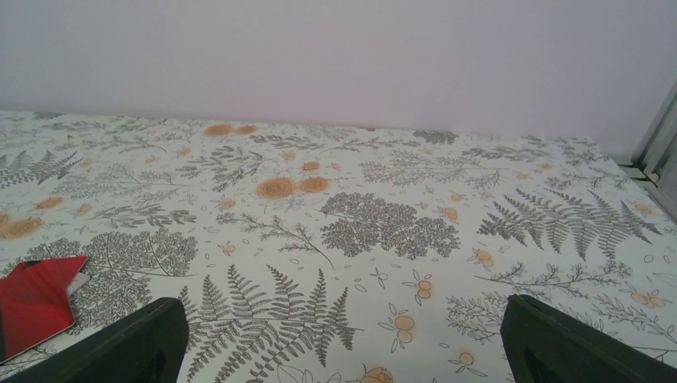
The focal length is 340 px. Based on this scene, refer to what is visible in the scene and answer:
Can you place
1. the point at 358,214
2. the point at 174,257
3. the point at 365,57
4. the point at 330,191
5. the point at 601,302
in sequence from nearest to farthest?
1. the point at 601,302
2. the point at 174,257
3. the point at 358,214
4. the point at 330,191
5. the point at 365,57

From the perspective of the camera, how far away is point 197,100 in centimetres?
50.4

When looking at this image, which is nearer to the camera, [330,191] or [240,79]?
[330,191]

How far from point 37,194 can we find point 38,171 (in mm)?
58

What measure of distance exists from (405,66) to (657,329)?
34.4 cm

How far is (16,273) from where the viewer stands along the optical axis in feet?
0.887

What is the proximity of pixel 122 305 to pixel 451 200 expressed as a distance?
294 mm

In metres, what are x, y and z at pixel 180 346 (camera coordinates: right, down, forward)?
(-0.044, 0.042, 0.094)

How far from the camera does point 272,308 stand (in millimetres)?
243

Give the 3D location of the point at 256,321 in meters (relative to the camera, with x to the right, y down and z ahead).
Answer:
(-0.057, 0.087, 0.234)

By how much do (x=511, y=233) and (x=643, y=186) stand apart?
212 mm

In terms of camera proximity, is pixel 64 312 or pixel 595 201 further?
pixel 595 201

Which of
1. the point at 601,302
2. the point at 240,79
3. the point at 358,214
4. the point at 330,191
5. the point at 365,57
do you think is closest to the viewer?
the point at 601,302

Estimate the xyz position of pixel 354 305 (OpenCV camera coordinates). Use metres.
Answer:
(0.011, 0.079, 0.243)

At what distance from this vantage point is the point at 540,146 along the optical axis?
424 millimetres

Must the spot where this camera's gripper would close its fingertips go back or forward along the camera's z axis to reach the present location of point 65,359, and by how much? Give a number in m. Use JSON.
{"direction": "back", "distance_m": 0.034}

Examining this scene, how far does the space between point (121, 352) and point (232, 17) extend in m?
0.446

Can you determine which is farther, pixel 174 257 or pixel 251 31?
pixel 251 31

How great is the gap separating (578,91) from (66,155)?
2.104 ft

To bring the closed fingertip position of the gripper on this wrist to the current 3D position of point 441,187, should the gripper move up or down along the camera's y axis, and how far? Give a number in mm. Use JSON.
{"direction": "up", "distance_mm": 42}

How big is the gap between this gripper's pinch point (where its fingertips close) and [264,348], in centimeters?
14.7

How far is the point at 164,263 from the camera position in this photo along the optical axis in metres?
0.280

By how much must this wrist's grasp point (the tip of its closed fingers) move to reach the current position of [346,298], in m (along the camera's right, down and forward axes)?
(0.002, 0.041, 0.153)

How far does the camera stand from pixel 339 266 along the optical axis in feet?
0.898

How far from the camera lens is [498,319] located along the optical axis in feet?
0.759

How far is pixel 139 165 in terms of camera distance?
1.343 feet

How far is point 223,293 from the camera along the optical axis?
255mm
